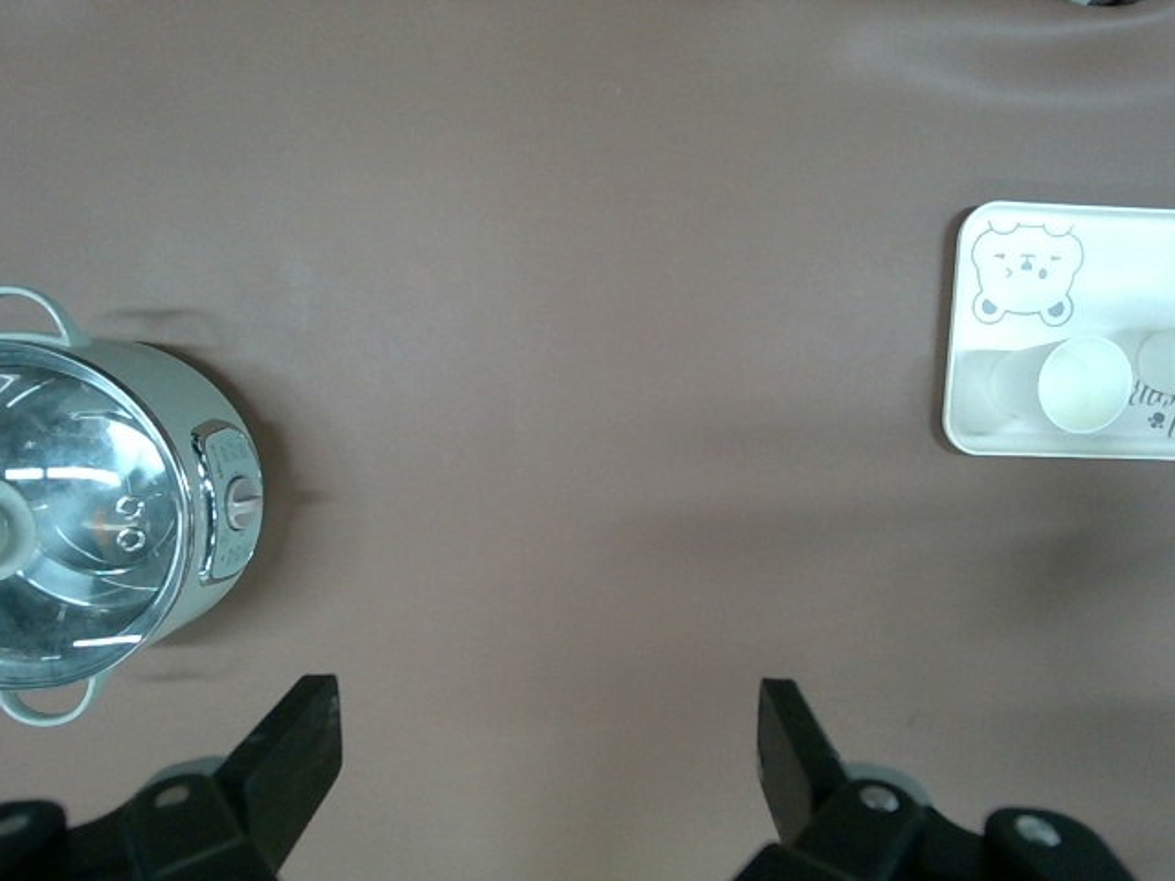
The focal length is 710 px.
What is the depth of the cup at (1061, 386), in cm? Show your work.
Real span ≈ 6.8 cm
Edge pixels: (1061, 342), (1061, 428)
Apparent span = 428 - 342 = 86 px
Distance = focal length * real span / apparent span = 710 * 6.8 / 86 = 56.1 cm
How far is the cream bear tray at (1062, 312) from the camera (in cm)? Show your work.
Real span ≈ 22.2 cm
Edge pixels: (1058, 456), (1065, 207)
Apparent span = sqrt((1065 - 1058)^2 + (456 - 207)^2) = 249 px
Distance = focal length * real span / apparent span = 710 * 22.2 / 249 = 63.3 cm
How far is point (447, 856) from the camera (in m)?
0.661
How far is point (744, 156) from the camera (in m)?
0.609
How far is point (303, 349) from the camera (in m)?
0.608
